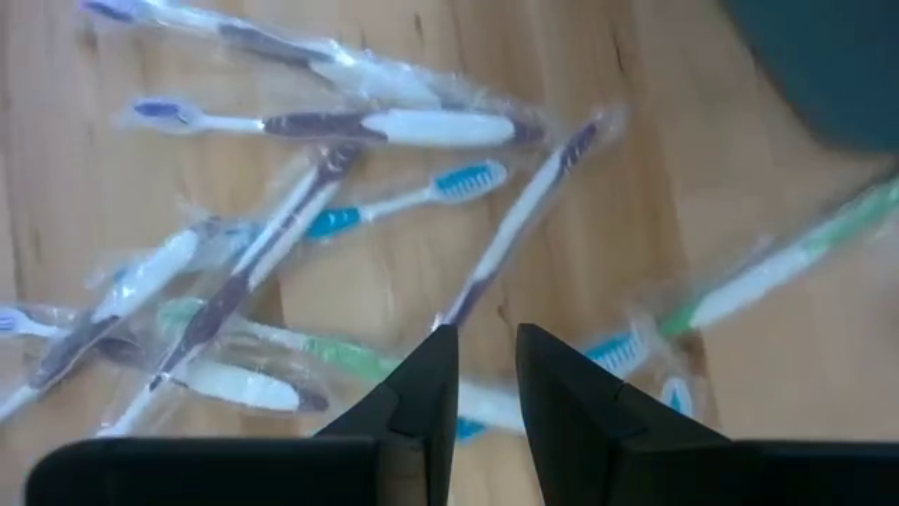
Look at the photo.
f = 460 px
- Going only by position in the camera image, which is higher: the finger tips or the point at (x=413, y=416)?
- In the camera image, the finger tips appear higher than the point at (x=413, y=416).
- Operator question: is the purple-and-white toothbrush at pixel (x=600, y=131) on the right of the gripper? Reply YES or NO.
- YES
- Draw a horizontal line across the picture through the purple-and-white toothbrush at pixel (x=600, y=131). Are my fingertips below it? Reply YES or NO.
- YES.
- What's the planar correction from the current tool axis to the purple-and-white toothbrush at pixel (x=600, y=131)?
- Move 5 cm right and 4 cm up.
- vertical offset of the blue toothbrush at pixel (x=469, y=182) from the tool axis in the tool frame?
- Move 2 cm up.
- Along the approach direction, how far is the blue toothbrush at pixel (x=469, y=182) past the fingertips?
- It's 9 cm.
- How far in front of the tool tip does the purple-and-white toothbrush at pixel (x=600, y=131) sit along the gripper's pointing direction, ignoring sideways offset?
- About 10 cm.
